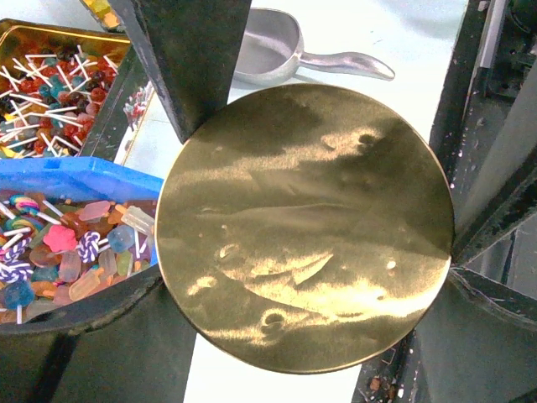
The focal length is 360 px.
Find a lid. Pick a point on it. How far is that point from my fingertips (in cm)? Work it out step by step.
Where the fingertips would meet: at (309, 245), depth ≈ 14.9 cm
Lid: at (304, 227), depth ≈ 9.6 cm
Ahead = object depth - fingertip depth = 9.6 - 14.9 = -5.3 cm
Right of the fingertips ≈ -0.1 cm
Down from the fingertips ≈ -1.1 cm
Total distance = √(ahead² + right² + down²) = √((-5.3)² + (-0.1)² + (-1.1)²) = 5.4 cm
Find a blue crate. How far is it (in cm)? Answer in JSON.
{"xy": [81, 180], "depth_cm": 26.5}
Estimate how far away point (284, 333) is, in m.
0.088
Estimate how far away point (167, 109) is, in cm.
10.0
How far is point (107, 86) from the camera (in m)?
0.391
